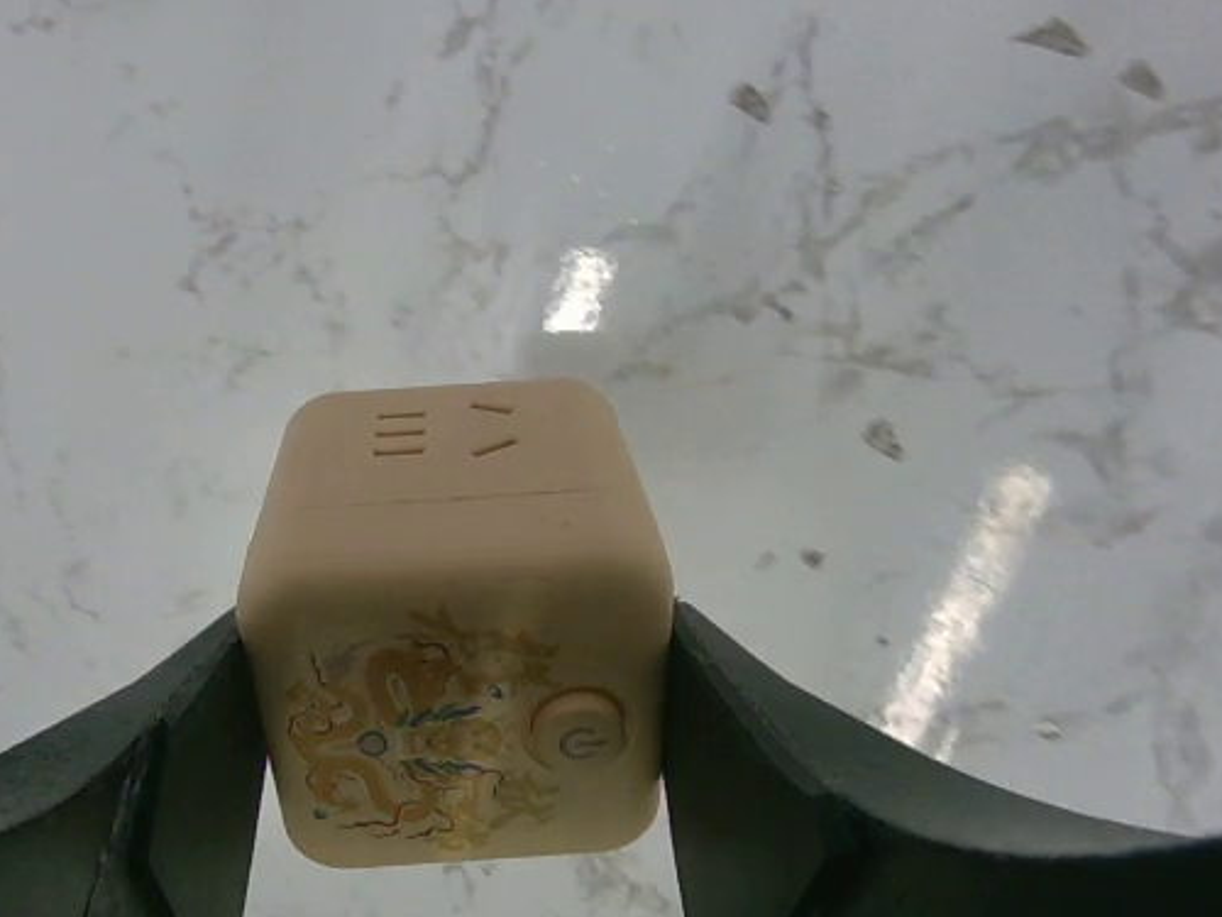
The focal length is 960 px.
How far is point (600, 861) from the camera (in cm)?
27.5
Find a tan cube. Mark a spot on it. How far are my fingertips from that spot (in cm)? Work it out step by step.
Where the fingertips would meet: pixel (465, 630), depth ≈ 14.9 cm
Tan cube: pixel (458, 580), depth ≈ 11.8 cm
Ahead = object depth - fingertip depth = 11.8 - 14.9 = -3.1 cm
Right of the fingertips ≈ -0.1 cm
Down from the fingertips ≈ -1.0 cm
Straight-line distance = √(ahead² + right² + down²) = √((-3.1)² + (-0.1)² + (-1.0)²) = 3.3 cm
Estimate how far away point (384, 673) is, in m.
0.12
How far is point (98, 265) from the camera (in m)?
0.28
